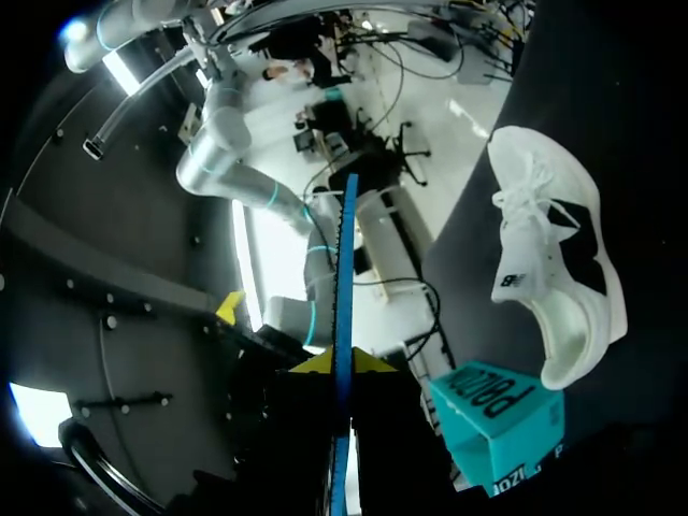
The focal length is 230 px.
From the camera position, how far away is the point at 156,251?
88.84 inches

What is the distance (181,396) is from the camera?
1775 mm

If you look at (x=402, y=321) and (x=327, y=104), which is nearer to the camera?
(x=402, y=321)

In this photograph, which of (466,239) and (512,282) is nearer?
(512,282)

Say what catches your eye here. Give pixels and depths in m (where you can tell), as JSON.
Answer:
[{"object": "shoebox", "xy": [497, 414], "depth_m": 0.246}, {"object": "insole", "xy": [343, 268], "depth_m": 0.102}, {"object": "shoe", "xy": [554, 274]}]

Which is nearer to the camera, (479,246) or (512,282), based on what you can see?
(512,282)

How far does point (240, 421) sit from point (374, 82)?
4814 millimetres

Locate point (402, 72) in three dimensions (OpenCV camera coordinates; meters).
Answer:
(0.514, -1.702, 1.437)

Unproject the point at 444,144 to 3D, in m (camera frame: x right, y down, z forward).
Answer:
(0.786, -0.940, 1.489)

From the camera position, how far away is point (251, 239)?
3.650 meters

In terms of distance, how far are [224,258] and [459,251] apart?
141.77 inches

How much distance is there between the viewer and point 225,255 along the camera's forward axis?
3.338 m

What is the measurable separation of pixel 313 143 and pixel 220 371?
14.014 feet

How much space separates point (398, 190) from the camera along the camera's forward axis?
3030 millimetres

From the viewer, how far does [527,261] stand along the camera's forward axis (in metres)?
0.150

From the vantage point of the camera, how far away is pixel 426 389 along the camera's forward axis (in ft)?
8.698

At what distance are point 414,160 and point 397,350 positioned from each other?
2165 millimetres

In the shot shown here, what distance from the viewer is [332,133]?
338.8 centimetres
